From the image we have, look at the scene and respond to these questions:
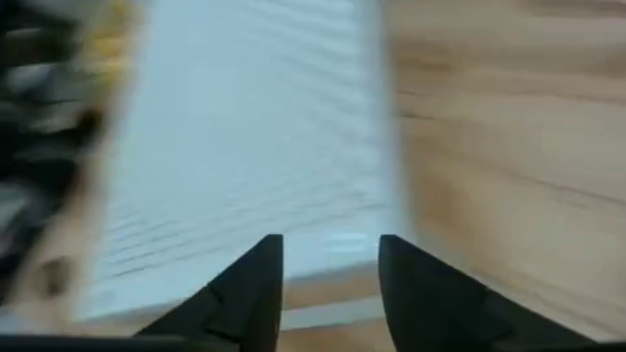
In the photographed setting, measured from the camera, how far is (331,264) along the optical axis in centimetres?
17.8

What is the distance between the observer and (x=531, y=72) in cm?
31.5

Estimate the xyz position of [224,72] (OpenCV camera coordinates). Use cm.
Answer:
(-5.8, -6.7, 27.7)

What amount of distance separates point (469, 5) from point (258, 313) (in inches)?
14.50

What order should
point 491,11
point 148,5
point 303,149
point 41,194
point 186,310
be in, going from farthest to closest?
point 41,194 → point 148,5 → point 491,11 → point 303,149 → point 186,310

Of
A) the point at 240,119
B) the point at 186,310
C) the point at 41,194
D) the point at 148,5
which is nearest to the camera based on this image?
the point at 186,310

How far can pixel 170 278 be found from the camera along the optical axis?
0.747 feet

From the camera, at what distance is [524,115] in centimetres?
30.5

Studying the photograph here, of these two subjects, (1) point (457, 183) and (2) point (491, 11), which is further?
(2) point (491, 11)

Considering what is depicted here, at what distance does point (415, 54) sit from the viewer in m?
0.38

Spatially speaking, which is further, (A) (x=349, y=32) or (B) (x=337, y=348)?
(B) (x=337, y=348)

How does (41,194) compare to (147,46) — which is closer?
(147,46)

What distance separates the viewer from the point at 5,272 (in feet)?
2.00

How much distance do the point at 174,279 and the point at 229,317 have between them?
177 mm

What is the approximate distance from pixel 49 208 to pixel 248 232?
0.57 metres

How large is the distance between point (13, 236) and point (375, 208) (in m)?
0.66

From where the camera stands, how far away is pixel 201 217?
0.768ft

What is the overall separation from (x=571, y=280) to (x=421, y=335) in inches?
8.53

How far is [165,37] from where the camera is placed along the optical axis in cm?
34.5

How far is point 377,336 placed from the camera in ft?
0.98

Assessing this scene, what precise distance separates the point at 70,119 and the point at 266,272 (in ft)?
2.44

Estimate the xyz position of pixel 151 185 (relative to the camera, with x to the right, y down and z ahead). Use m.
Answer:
(-0.106, 0.006, 0.273)

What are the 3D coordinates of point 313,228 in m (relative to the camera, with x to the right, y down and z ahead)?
(0.000, 0.023, 0.190)
